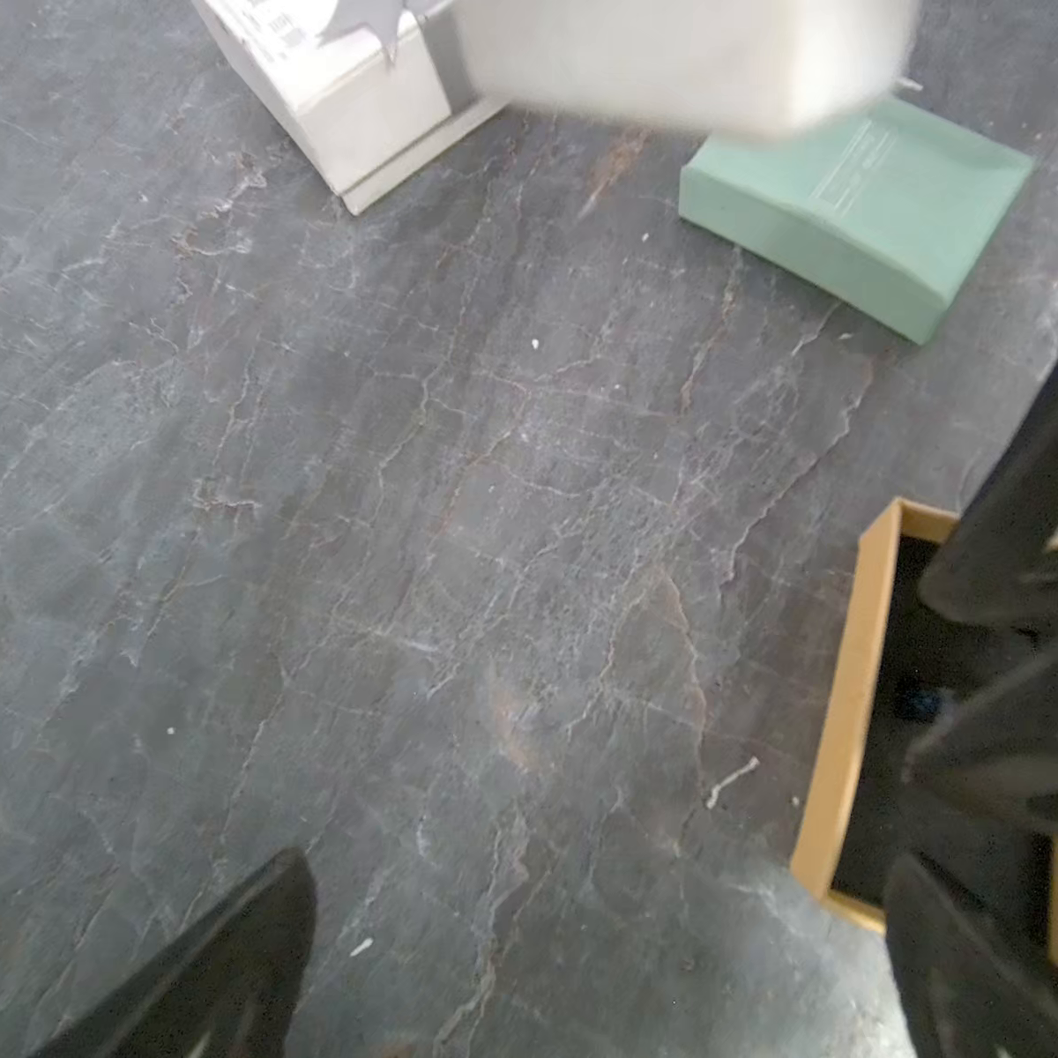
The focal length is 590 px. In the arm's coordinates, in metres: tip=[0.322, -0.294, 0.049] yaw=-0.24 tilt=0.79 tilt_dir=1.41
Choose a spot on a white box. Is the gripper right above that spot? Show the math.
White box: at (356, 118)
Going straight down, the gripper lands at: (619, 829)
Gap right in the image: about -0.072 m
Gap up in the image: about 0.177 m
Image right, in the arm's axes = (cos(yaw), sin(yaw)) = (cos(-0.24), sin(-0.24)) = (0.971, -0.238)
Image up, in the arm's axes = (-sin(yaw), cos(yaw)) = (0.238, 0.971)
Move = gap right * image right + gap up * image up = -0.072 * (0.971, -0.238) + 0.177 * (0.238, 0.971) = (-0.028, 0.189) m
Goal = tip + move = (0.322, -0.294) + (-0.028, 0.189) = (0.294, -0.105) m
Length of the move = sqrt((-0.028)^2 + 0.189^2) = 0.191 m
Lined up (within 0.02 m)? 0.191 >= 0.02, so no
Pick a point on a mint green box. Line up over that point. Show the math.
Mint green box: at (861, 212)
Going straight down, the gripper lands at: (619, 829)
Gap right in the image: about 0.067 m
Gap up in the image: about 0.142 m
Image right, in the arm's axes = (cos(yaw), sin(yaw)) = (cos(-0.24), sin(-0.24)) = (0.971, -0.238)
Image up, in the arm's axes = (-sin(yaw), cos(yaw)) = (0.238, 0.971)
Move = gap right * image right + gap up * image up = 0.067 * (0.971, -0.238) + 0.142 * (0.238, 0.971) = (0.099, 0.122) m
Goal = tip + move = (0.322, -0.294) + (0.099, 0.122) = (0.421, -0.172) m
Length of the move = sqrt(0.099^2 + 0.122^2) = 0.157 m
Lined up to begin with (within 0.02 m)? 0.157 >= 0.02, so no
